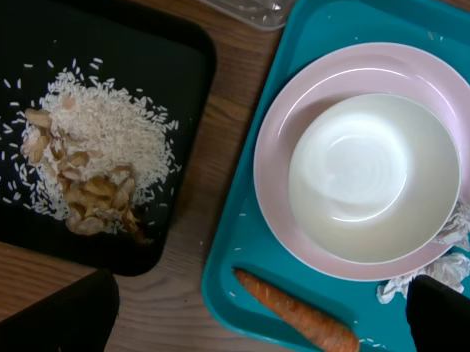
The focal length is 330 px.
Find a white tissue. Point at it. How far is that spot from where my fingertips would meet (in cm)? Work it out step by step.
Where the fingertips would meet: pixel (261, 287), depth ~ 9.5 cm
White tissue: pixel (461, 225), depth ~ 24.0 cm
Forward = object depth - fingertip depth = 24.0 - 9.5 = 14.5 cm
Right of the fingertips ~ 14.8 cm
Down from the fingertips ~ 0.6 cm
Total distance = sqrt(forward**2 + right**2 + down**2) = sqrt(14.5**2 + 14.8**2 + 0.6**2) = 20.7 cm
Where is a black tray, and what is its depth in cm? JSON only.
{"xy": [8, 28], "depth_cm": 24.2}
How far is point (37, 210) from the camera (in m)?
0.27
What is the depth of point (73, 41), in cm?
24.5
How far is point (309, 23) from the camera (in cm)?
24.9
